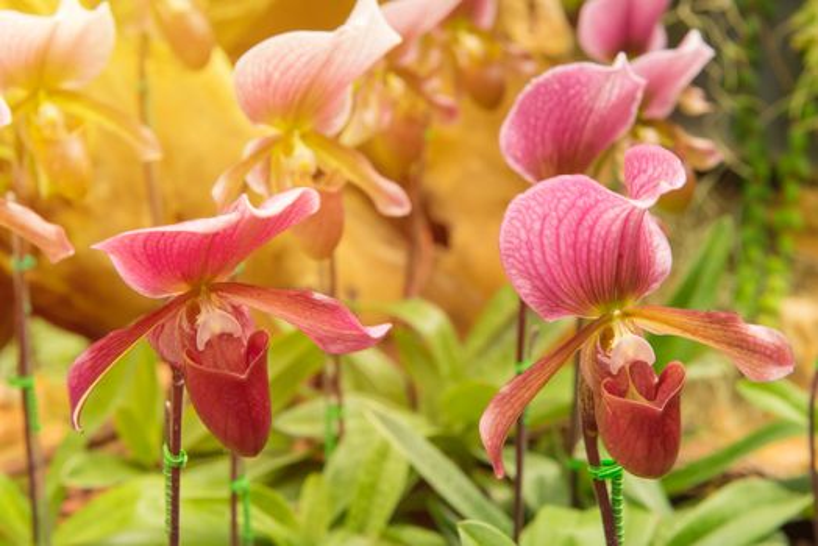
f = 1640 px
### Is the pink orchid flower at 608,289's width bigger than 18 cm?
No.

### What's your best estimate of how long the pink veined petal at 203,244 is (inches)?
2.4

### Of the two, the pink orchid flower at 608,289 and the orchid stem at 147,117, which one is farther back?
orchid stem

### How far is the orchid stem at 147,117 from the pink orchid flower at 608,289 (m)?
0.370

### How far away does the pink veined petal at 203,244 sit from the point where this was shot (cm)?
46.6

